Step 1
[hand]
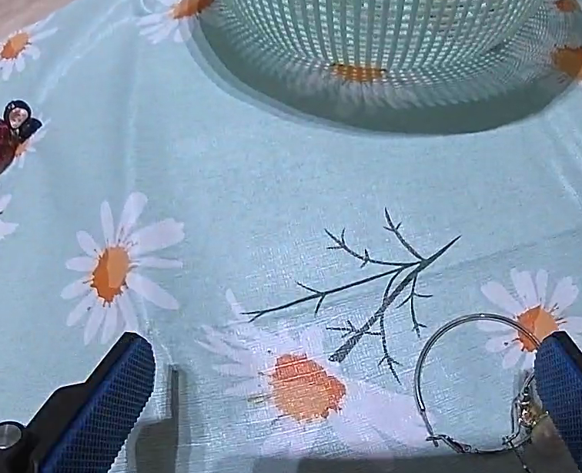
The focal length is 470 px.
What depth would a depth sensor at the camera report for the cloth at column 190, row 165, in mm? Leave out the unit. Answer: 172
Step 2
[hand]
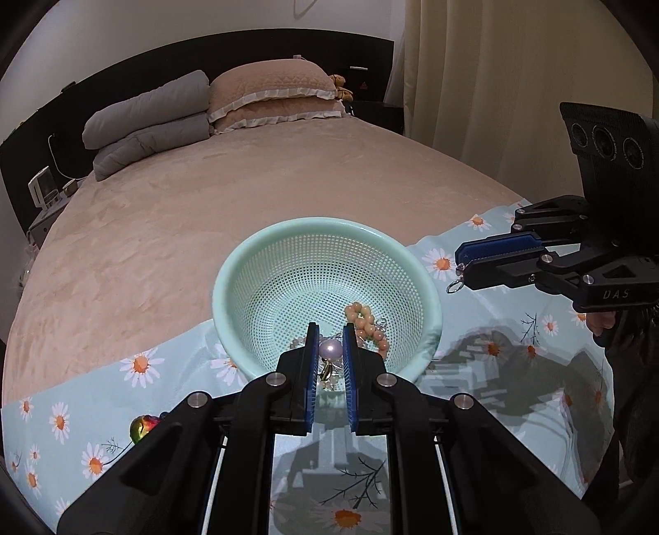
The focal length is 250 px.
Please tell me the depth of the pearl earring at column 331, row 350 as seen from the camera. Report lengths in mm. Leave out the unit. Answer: 115
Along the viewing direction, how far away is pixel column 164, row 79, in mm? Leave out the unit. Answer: 867
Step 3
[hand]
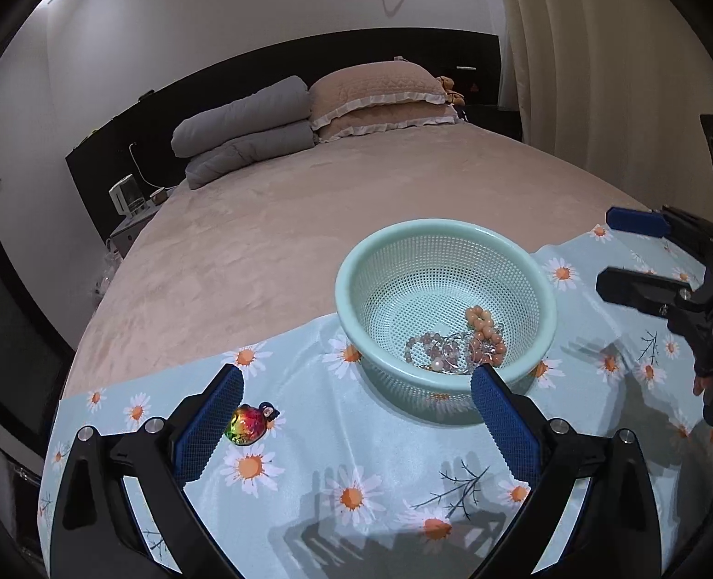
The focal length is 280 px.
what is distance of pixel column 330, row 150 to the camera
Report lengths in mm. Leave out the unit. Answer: 974
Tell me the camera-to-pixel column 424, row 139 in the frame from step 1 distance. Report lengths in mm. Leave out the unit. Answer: 168
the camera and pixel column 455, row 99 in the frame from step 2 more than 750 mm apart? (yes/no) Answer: Yes.
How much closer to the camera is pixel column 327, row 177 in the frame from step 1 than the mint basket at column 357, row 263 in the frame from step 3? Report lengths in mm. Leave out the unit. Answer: 109
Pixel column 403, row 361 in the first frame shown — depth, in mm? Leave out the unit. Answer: 134
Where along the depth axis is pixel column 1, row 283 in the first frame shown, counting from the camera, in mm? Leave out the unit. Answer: 167
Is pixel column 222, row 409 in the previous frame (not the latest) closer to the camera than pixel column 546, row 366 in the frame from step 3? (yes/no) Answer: Yes.
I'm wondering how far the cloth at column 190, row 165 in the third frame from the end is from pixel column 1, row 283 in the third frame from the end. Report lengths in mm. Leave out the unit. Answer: 94
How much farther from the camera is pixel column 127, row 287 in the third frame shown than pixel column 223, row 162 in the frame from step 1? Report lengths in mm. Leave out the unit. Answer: 344
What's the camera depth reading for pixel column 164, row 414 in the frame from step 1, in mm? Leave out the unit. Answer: 134
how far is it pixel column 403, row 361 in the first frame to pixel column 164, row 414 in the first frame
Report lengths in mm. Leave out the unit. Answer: 74
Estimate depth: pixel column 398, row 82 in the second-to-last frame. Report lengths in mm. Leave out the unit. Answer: 1403
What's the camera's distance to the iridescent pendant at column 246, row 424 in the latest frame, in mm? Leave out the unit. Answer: 235
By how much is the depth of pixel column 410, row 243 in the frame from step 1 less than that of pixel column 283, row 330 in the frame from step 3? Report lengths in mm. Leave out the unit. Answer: 179
